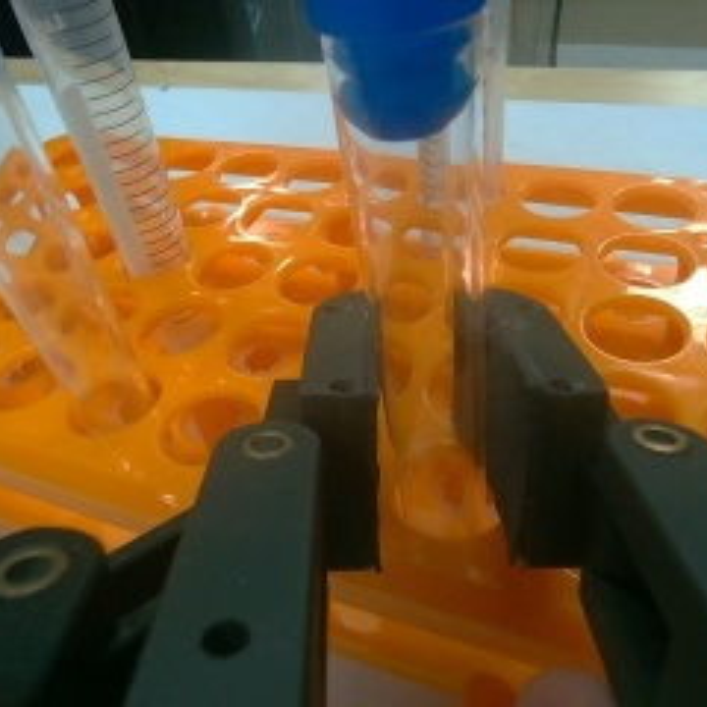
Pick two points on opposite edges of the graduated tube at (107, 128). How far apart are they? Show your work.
Real span ≈ 1.6 cm
Edge pixels: (74, 141), (145, 115)
Span in the image = √((145 - 74)² + (141 - 115)²) = 76 px
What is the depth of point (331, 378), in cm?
7.8
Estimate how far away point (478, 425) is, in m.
0.086
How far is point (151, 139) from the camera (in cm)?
13.6
